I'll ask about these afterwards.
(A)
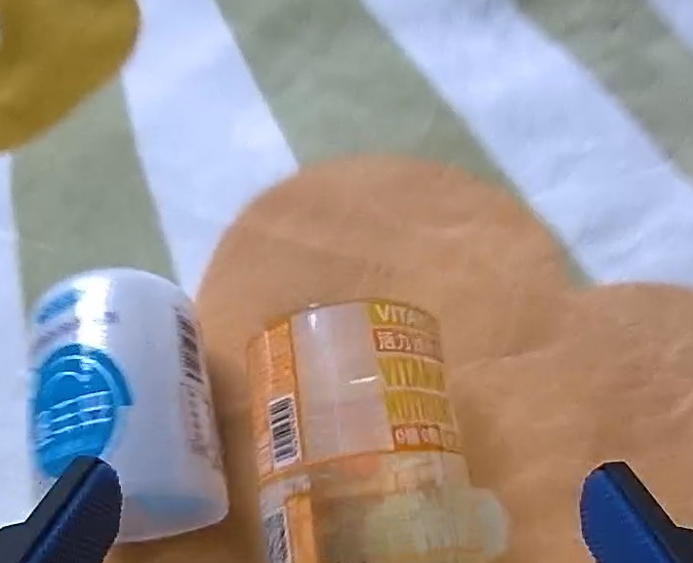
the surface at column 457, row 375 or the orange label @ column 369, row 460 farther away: The surface at column 457, row 375.
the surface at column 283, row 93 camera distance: 26.5cm.
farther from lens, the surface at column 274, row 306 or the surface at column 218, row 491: The surface at column 274, row 306.
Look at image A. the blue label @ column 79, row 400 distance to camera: 15.1cm.
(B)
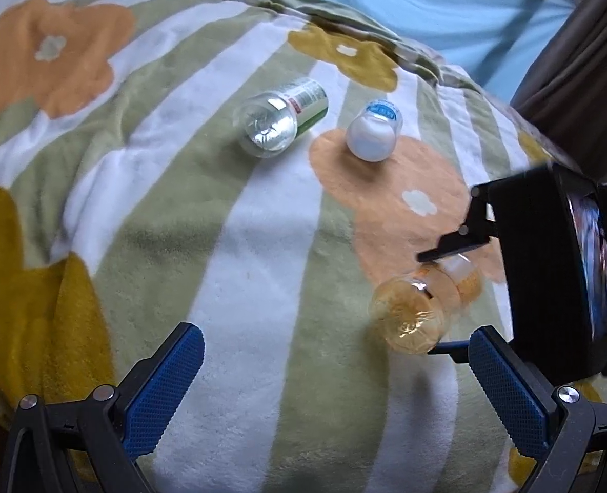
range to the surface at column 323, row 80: 45.5cm.
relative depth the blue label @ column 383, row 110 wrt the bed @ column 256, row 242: 10.7cm.
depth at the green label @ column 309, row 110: 30.8cm.
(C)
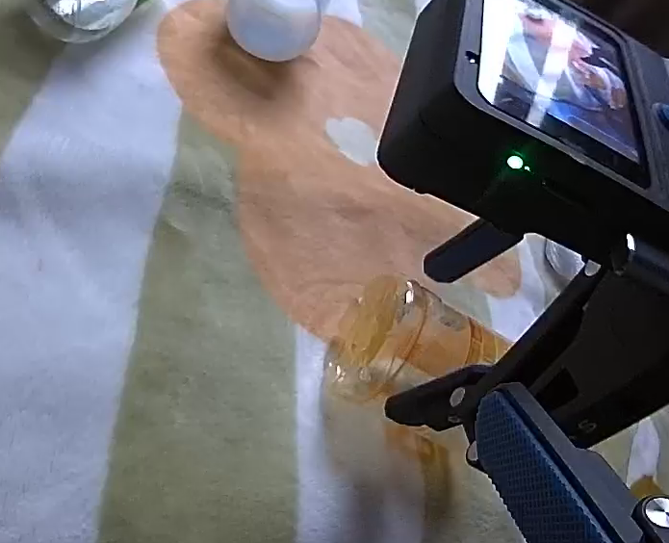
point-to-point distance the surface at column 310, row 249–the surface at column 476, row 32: 18.5cm.
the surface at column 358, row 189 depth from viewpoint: 34.2cm.
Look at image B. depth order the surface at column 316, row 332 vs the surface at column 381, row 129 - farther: The surface at column 381, row 129.
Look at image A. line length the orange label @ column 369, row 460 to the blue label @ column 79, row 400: 8.0cm.
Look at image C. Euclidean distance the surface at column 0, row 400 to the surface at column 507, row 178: 15.7cm.
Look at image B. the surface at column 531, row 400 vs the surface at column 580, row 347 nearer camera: The surface at column 531, row 400.
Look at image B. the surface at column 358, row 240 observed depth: 27.8cm.
